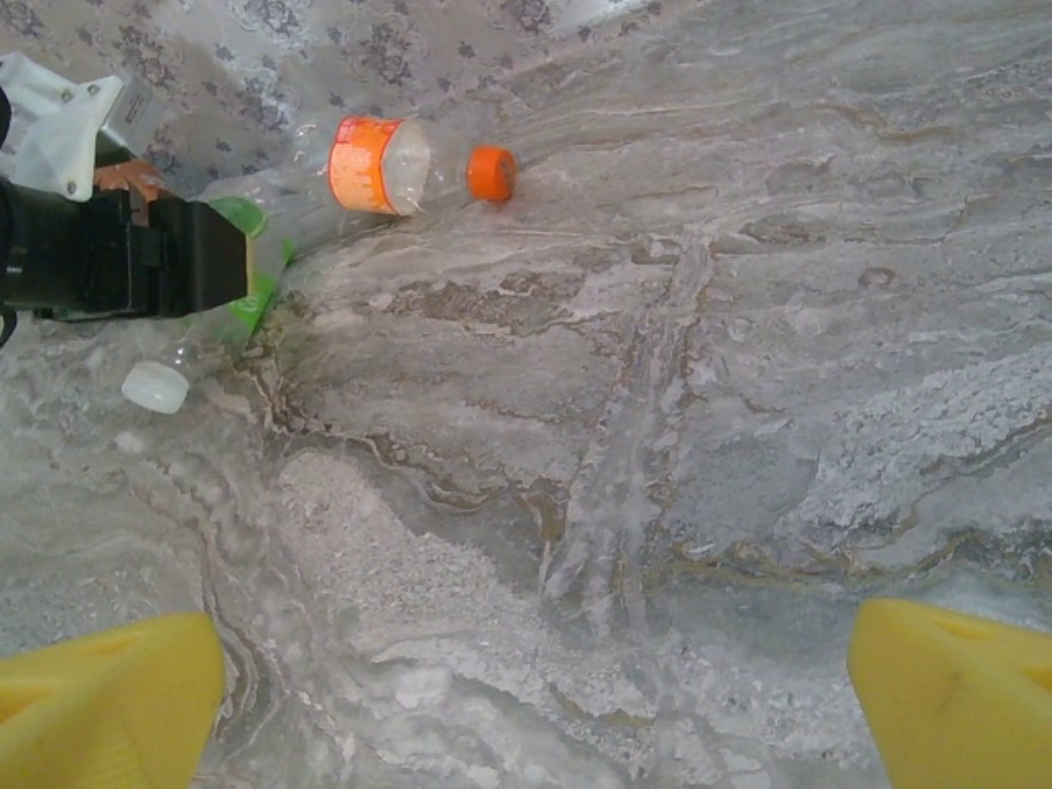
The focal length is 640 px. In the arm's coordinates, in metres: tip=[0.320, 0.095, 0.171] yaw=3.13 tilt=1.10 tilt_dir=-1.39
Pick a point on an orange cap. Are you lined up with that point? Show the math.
Orange cap: pixel (492, 173)
Where the gripper would land if lowered straight down: (702, 756)
Error right in the picture ≈ -0.065 m
Error up in the picture ≈ 0.297 m
Picture right, in the arm's axes = (cos(yaw), sin(yaw)) = (cos(3.13), sin(3.13)) = (-1.000, 0.012)
Picture up, in the arm's axes = (-sin(yaw), cos(yaw)) = (-0.012, -1.000)
Move = error right × picture right + error up × picture up = -0.065 × (-1.000, 0.012) + 0.297 × (-0.012, -1.000) = (0.061, -0.298) m
Goal = tip + move = (0.320, 0.095) + (0.061, -0.298) = (0.381, -0.203) m
Distance to move = √(0.061² + (-0.298)²) = 0.304 m
Lined up (within 0.02 m)? 0.304 ≥ 0.02, so no
